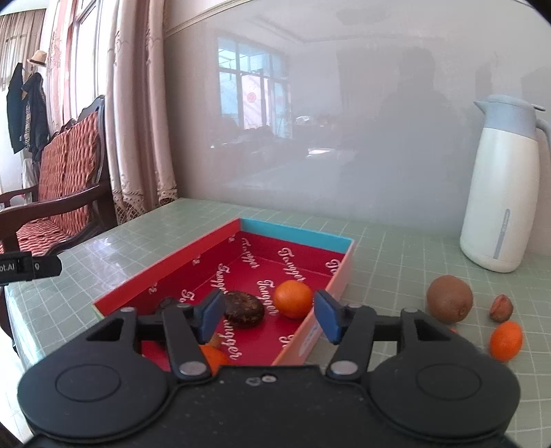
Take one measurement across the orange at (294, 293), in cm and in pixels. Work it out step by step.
Physical span ≈ 3.7 cm
Endpoints: (286, 317), (299, 281)
Span in pixels = sqrt((299 - 286)^2 + (317 - 281)^2) = 38 px
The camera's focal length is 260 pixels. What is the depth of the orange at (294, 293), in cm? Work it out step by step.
Distance from the camera = focal length * physical span / span in pixels = 260 * 3.7 / 38 = 25.3 cm
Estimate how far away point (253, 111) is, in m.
0.530
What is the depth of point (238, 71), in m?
0.509
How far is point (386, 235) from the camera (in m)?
0.409
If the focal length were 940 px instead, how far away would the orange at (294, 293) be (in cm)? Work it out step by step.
Distance from the camera = focal length * physical span / span in pixels = 940 * 3.7 / 38 = 91.5 cm
